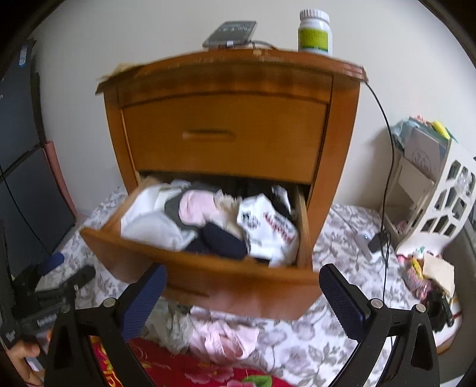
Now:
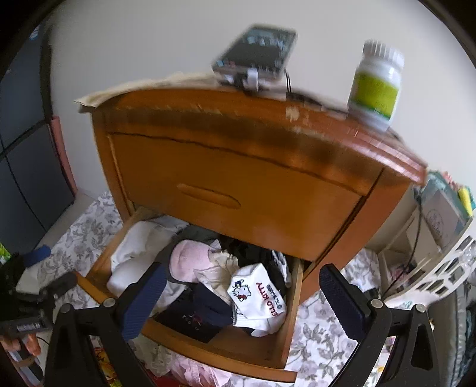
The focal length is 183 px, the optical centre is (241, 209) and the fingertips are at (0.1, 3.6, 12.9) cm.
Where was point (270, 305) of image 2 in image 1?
[281, 230]
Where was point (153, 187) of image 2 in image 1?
[159, 145]
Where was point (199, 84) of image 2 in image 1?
[196, 52]
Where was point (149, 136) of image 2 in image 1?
[158, 99]
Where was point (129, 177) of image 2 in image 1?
[138, 144]
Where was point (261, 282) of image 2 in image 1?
[267, 212]
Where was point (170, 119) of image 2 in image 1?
[175, 80]
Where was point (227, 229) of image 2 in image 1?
[227, 166]
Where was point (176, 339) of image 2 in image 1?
[196, 259]
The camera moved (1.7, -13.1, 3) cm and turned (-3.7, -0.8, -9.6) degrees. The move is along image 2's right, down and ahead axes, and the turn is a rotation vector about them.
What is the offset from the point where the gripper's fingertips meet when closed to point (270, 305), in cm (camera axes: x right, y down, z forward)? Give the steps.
In image 1: (281, 230)
Lens distortion: too large to triangulate
Depth by eye: about 27.5 cm
Right of the camera: about 4.9 cm
Down from the camera: about 16.0 cm
Offset = (right, down, depth) - fingertips = (4.9, 16.0, 27.5) - (0.1, 3.6, 12.9) = (4.8, 12.4, 14.6) cm
Would the fingertips close on that exact spot? no
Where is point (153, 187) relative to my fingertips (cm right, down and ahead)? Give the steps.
In image 1: (159, 145)
Lens distortion: too large to triangulate
Depth by eye: about 27.5 cm
Right of the camera: about -14.4 cm
Down from the camera: about -3.6 cm
Offset = (right, down, depth) - fingertips = (-14.4, -3.6, 27.5) - (0.1, 3.6, 12.9) = (-14.5, -7.2, 14.6) cm
Would the fingertips close on that exact spot? no
